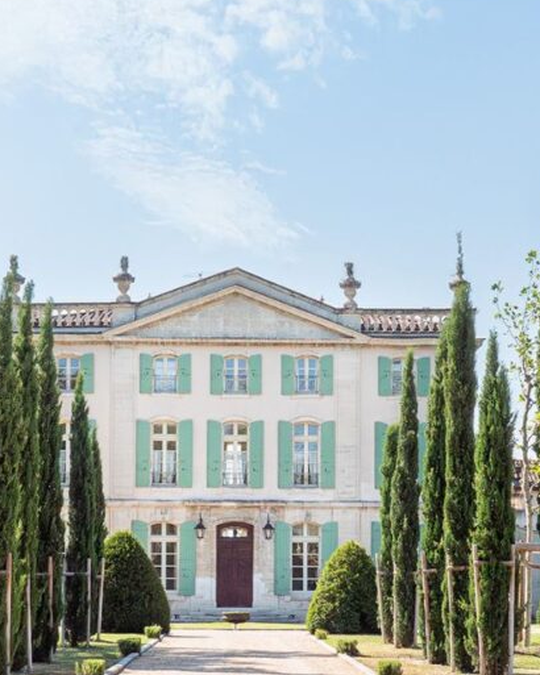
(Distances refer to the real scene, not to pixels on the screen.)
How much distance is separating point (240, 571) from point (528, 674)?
869 inches

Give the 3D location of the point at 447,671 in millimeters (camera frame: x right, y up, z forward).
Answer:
(2717, -5137, 19259)

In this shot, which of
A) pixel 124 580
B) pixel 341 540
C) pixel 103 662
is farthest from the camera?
pixel 341 540

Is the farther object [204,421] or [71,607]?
[204,421]

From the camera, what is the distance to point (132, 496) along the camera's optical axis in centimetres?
4012

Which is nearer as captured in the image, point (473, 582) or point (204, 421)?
point (473, 582)

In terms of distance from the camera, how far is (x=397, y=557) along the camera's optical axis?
26.4m

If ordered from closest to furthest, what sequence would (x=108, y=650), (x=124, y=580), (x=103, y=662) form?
(x=103, y=662) < (x=108, y=650) < (x=124, y=580)

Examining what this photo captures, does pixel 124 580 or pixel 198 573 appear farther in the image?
pixel 198 573

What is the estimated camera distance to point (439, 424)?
22.5 m

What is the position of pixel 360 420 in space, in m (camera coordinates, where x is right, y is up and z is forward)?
(2.92, -2.69, 40.71)

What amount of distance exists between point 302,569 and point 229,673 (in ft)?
69.6

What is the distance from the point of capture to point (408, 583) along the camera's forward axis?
25877mm

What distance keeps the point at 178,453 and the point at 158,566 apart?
148 inches

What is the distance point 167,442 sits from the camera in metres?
40.7

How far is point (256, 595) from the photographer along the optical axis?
40083 mm

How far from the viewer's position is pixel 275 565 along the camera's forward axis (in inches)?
1576

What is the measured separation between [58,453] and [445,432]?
697 cm

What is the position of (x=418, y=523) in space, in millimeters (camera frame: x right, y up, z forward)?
(3117, -3916, 26467)

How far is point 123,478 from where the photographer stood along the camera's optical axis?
40.3 m

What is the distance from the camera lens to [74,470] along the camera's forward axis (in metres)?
26.0

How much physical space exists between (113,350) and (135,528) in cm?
581

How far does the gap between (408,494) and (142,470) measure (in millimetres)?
15341
